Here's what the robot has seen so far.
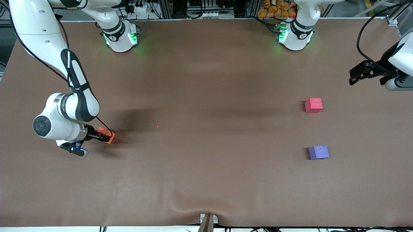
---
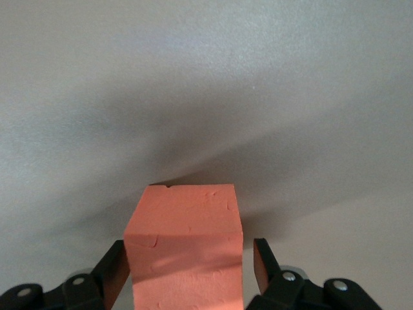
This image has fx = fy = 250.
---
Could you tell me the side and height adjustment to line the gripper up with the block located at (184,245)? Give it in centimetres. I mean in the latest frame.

Left by 0.1 centimetres, then up by 2.4 centimetres

